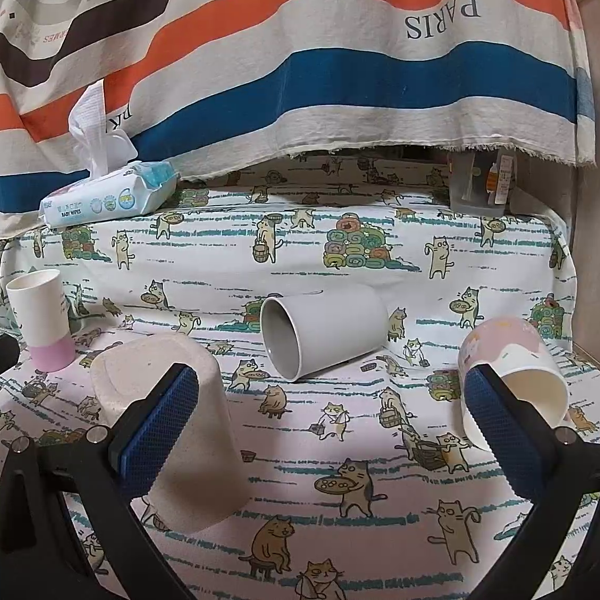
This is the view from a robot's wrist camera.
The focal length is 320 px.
the white cup at (312, 331) measured length: 13.1 cm.
the white cup at (312, 331)_width: 6.8 cm.
depth of the white cup at (312, 331): 27.0 cm.
